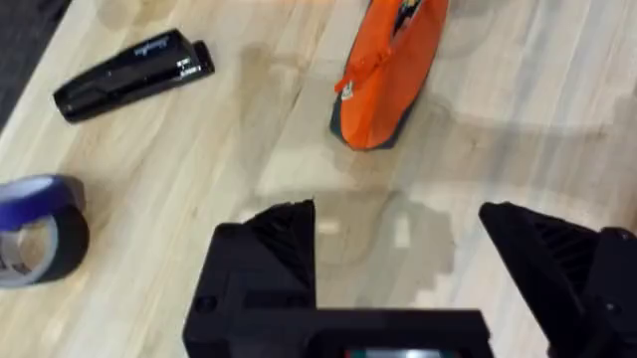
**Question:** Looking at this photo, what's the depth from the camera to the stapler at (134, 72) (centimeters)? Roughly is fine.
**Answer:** About 39 cm from the camera.

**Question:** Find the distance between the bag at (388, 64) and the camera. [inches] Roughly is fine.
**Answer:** Maybe 13 in.

